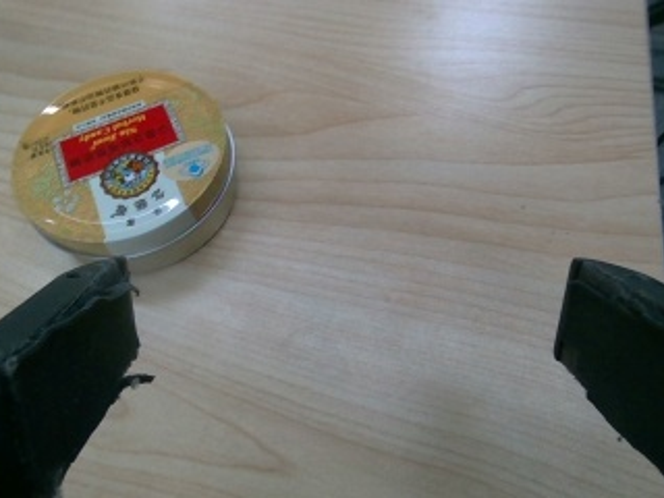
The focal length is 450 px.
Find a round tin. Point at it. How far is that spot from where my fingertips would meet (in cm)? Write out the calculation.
Where the fingertips would meet: pixel (344, 275), depth ≈ 11.2 cm
Round tin: pixel (125, 158), depth ≈ 14.2 cm
Ahead = object depth - fingertip depth = 14.2 - 11.2 = 3.0 cm
Right of the fingertips ≈ -6.7 cm
Down from the fingertips ≈ -3.5 cm
Straight-line distance = √(ahead² + right² + down²) = √(3.0² + (-6.7)² + (-3.5)²) = 8.1 cm
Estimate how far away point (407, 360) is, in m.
0.13
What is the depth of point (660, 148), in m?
0.88
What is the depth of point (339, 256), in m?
0.15
